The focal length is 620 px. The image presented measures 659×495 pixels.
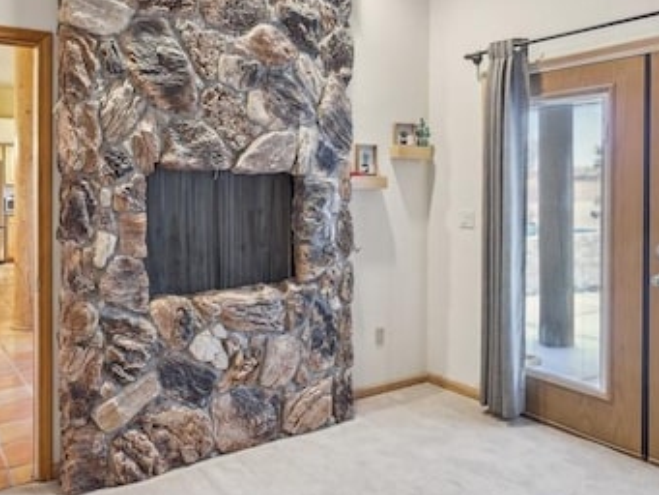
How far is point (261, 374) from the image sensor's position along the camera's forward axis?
348cm

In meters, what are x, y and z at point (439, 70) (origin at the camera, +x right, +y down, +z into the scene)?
(0.77, -1.25, 4.35)

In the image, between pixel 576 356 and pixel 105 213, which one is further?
pixel 576 356

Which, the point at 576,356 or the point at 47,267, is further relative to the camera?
the point at 576,356

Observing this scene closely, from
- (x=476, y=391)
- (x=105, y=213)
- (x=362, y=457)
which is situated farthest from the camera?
(x=476, y=391)

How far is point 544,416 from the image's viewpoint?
3.93 metres

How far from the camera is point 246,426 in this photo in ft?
11.3

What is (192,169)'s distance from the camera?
3153mm

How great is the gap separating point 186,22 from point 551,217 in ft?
7.88

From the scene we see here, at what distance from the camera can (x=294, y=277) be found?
3.68 metres

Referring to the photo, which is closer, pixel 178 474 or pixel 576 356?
pixel 178 474

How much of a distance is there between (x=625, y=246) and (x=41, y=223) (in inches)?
118

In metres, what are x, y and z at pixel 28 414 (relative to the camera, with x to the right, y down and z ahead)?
(-1.90, 1.04, 3.90)

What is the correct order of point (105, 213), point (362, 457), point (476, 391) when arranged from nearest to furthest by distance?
1. point (105, 213)
2. point (362, 457)
3. point (476, 391)

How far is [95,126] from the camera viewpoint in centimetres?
279

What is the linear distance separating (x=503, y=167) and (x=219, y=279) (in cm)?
181

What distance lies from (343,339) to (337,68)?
165cm

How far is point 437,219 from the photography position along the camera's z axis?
448 cm

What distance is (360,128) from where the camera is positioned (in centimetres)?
411

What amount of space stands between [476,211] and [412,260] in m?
0.58

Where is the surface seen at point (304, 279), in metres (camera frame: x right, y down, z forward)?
(-0.15, 0.18, 3.66)

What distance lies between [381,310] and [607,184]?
164 cm

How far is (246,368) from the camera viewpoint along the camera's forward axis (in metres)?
3.42
